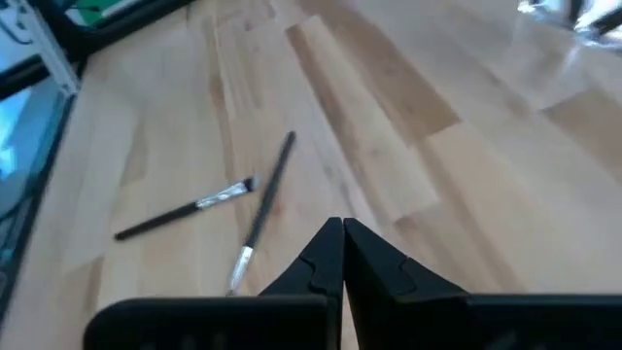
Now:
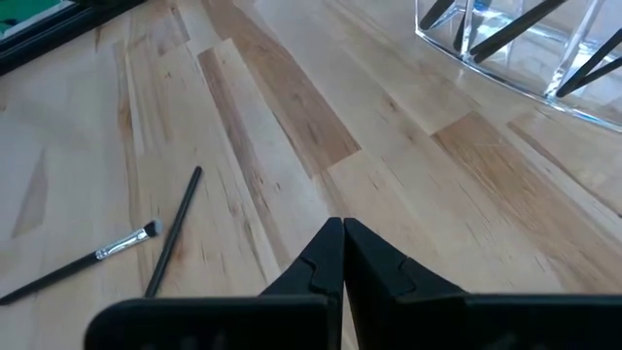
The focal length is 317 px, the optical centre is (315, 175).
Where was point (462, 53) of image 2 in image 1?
[578, 26]
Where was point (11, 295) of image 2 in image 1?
[123, 232]
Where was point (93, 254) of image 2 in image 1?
[194, 203]
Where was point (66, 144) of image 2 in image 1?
[163, 108]
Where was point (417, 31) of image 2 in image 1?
[521, 7]
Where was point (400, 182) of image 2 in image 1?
[507, 154]
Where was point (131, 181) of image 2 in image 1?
[226, 142]
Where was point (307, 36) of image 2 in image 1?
[399, 12]
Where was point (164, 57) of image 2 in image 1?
[251, 33]
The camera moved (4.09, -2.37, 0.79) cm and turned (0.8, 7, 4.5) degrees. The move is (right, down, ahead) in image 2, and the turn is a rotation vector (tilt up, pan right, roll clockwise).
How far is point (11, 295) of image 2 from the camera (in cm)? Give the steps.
Same point in image 1: (123, 232)
Lens distortion: small
With the camera's turn undone = (123, 232) rotated by (-0.8, -7, -4.5) degrees = (71, 260)
Disparity in x = 71 - 11 = 60 px
Pixels from centre = 71 - 315 = -244 px
Depth = (focal length · move right - pixels from centre · move ahead) / disparity = (317 · 4.09 - (-244) · 0.79) / 60 = (1296.53 - (-192.76)) / 60 = 1489.29 / 60 = 24.8 cm
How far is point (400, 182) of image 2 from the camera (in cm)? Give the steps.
Same point in image 1: (507, 154)
Lens distortion: small
With the camera's turn undone = (507, 154) rotated by (-0.8, -7, -4.5) degrees = (455, 147)
Disparity in x = 455 - 400 = 55 px
Pixels from centre = 455 - 315 = 140 px
Depth = (focal length · move right - pixels from centre · move ahead) / disparity = (317 · 4.09 - 140 · 0.79) / 55 = (1296.53 - 110.6) / 55 = 1185.93 / 55 = 21.6 cm
